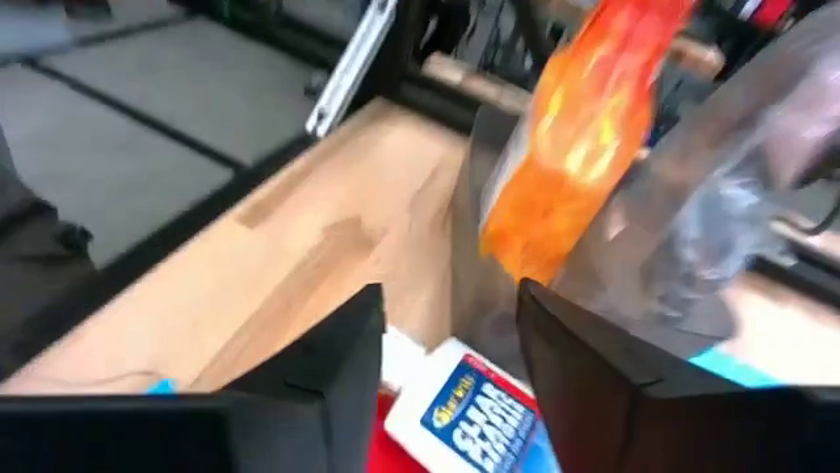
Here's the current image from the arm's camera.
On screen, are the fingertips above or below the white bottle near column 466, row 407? Above.
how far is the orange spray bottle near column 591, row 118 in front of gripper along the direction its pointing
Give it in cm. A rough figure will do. 13
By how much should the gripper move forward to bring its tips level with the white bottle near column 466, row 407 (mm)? 64
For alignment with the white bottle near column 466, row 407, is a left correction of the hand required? No.
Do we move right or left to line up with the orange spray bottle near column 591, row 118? right
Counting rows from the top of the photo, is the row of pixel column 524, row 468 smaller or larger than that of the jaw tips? Larger.
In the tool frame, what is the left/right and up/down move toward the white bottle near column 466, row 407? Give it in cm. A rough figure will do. 1 to the right, 9 down
